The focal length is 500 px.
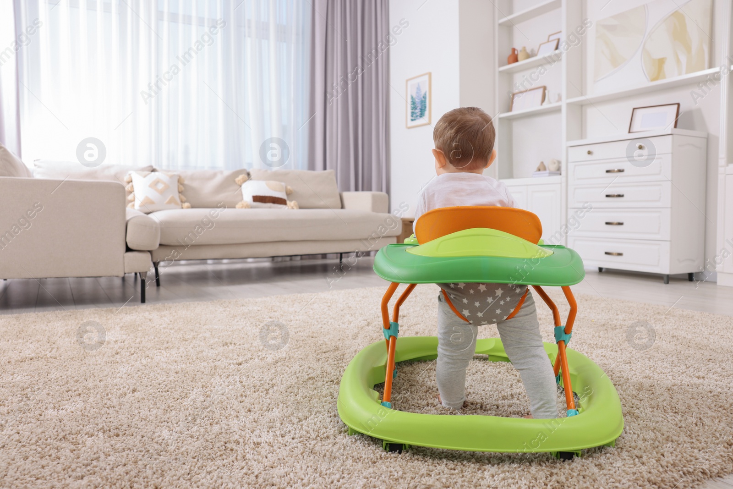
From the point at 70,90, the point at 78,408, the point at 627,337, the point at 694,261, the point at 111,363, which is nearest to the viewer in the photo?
the point at 78,408

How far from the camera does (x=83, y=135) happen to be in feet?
12.5

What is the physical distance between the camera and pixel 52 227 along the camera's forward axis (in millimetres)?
2199

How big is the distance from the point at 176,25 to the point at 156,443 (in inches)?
159

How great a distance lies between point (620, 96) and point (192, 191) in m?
3.10

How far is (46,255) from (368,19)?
3.81 meters

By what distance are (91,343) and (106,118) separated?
2.85m

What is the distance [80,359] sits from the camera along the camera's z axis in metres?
1.45

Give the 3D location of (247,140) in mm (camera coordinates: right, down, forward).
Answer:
(-1052, -916, 4441)

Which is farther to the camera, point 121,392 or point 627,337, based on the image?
point 627,337

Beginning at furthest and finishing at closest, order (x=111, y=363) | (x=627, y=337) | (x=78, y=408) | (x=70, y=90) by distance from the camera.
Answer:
(x=70, y=90), (x=627, y=337), (x=111, y=363), (x=78, y=408)

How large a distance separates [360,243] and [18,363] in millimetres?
2364

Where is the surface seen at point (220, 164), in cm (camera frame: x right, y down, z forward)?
(-127, -70, 436)

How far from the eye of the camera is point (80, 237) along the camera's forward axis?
2.25 meters

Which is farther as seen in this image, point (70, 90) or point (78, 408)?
point (70, 90)

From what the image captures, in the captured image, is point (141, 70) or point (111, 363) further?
point (141, 70)

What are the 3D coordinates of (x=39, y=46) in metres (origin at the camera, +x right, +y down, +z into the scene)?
(-2.39, -1.45, 3.67)

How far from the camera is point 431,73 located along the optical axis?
14.9ft

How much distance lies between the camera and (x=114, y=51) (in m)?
3.90

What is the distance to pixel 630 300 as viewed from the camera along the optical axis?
7.81ft

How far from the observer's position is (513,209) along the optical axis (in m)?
0.91

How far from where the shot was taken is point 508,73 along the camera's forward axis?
441 centimetres

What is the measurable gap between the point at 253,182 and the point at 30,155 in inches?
63.8
